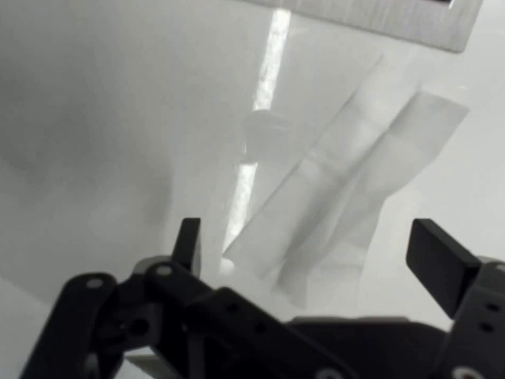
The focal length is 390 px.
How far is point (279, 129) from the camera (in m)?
0.177
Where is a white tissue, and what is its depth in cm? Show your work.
Position in the image: (360, 153)
Edge pixels: (277, 292), (418, 84)
Span in the image = √((418 - 277)² + (292 - 84)²) = 251 px
Real span ≈ 12.8 cm
Distance from the camera = focal length · real span / span in the image = 390 · 12.8 / 251 = 19.9 cm
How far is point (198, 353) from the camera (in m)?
0.097
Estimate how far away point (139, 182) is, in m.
0.170
